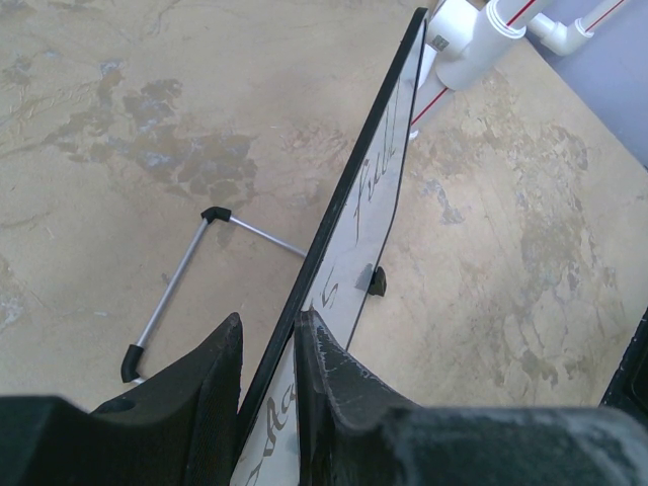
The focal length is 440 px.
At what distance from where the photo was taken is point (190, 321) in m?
0.332

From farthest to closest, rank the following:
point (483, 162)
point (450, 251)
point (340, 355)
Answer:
point (483, 162) → point (450, 251) → point (340, 355)

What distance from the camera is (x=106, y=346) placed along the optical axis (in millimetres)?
302

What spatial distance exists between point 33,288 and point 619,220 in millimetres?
663

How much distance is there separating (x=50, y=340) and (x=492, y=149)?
1.650 feet

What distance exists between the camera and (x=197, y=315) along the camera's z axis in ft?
1.104

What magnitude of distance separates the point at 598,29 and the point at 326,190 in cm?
51.3

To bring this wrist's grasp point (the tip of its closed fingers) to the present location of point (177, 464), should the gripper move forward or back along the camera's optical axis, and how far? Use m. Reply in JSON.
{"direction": "back", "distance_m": 0.099}

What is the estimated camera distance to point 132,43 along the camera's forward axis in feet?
1.314

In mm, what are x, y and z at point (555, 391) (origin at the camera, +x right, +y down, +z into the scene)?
(231, 149, 446)

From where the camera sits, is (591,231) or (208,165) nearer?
(208,165)

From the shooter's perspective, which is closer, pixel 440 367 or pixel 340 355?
pixel 340 355

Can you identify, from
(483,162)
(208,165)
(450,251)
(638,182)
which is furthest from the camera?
(638,182)

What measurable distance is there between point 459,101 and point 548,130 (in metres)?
0.144

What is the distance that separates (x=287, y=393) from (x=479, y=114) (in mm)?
492

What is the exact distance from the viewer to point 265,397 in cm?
13.6

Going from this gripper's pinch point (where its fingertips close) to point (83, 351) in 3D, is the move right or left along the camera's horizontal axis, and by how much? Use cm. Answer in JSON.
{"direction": "left", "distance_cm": 15.3}

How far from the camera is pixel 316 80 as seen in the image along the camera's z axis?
47.2cm

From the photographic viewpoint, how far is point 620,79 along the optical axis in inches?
25.84

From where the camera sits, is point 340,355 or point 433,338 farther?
point 433,338

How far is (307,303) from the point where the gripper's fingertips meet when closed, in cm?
1.4

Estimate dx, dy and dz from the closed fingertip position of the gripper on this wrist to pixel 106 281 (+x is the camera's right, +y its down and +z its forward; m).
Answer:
(-0.147, 0.004, 0.170)

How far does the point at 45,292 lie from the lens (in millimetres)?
298

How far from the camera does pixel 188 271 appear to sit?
1.133 ft

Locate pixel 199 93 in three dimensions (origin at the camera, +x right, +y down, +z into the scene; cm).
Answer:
(-11.9, -14.3, 40.9)

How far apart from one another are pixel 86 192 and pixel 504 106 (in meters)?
0.510

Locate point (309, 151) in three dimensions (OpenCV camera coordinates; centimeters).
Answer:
(-1.6, -9.1, 43.4)
